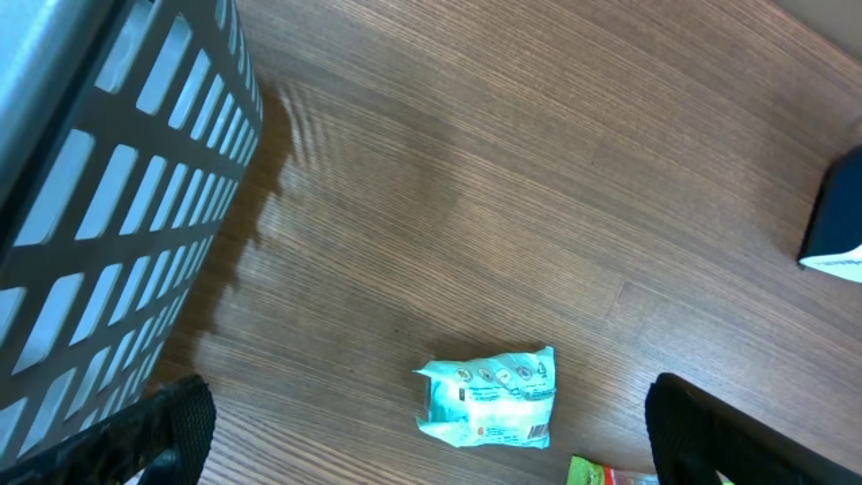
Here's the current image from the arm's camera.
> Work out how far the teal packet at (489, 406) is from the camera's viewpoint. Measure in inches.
12.2 inches
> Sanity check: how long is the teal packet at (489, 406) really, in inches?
3.8 inches
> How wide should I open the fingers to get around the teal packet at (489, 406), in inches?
2.4 inches
